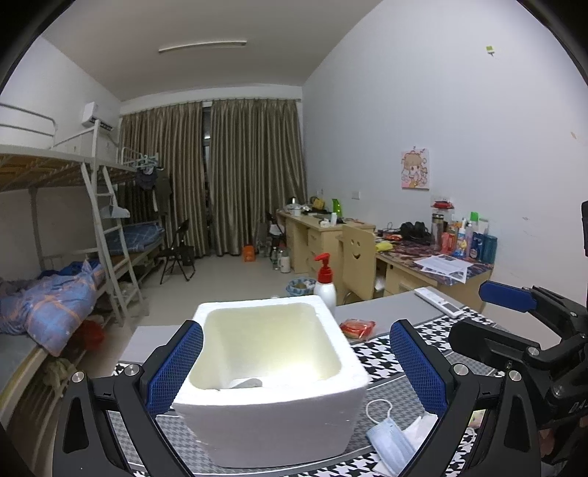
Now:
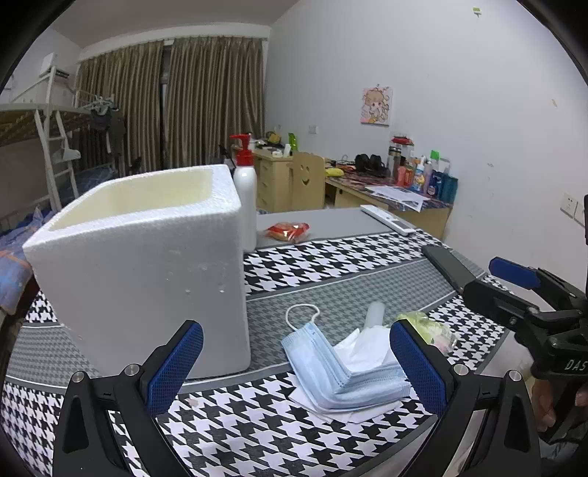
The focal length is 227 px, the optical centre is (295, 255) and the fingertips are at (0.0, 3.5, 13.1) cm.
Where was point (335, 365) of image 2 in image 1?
[408, 447]
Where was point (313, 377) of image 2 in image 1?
[391, 456]
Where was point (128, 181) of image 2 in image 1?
[229, 309]
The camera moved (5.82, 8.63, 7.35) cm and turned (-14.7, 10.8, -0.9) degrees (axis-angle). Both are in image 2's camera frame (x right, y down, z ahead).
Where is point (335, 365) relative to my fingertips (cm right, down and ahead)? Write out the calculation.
Same point in image 1: (408, 447)
Lens distortion: too large to triangulate
Estimated depth ~ 16.1 cm
Right of the camera ~ 3.1 cm
Down from the camera ~ 8.6 cm
From the fingertips = (right, down, depth) - fingertips = (3.1, 8.6, 16.1) - (0.0, 3.5, 13.1) = (3.1, 5.1, 3.0) cm
Would the fingertips close on that exact spot? no
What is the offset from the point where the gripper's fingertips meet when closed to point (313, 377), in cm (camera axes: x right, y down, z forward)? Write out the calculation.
Same point in image 1: (391, 456)
Lens distortion: too large to triangulate
Estimated depth ~ 16.8 cm
Right of the camera ~ 1.4 cm
Down from the camera ~ 10.2 cm
From the fingertips = (right, down, depth) - fingertips = (1.4, 10.2, 16.8) - (0.0, 3.5, 13.1) = (1.4, 6.7, 3.7) cm
Would the fingertips close on that exact spot? no
